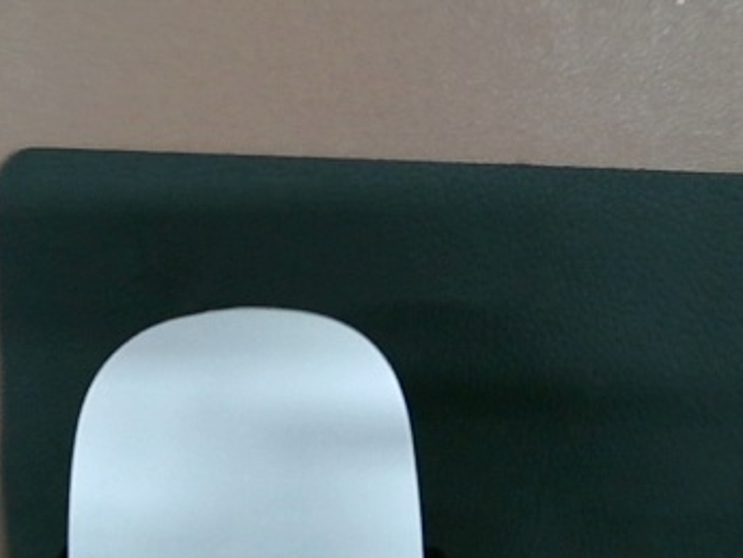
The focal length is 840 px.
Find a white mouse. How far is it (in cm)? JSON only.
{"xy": [242, 453], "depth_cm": 14.0}
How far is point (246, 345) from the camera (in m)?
0.143
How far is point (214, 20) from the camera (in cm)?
17.7
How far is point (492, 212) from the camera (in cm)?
17.5
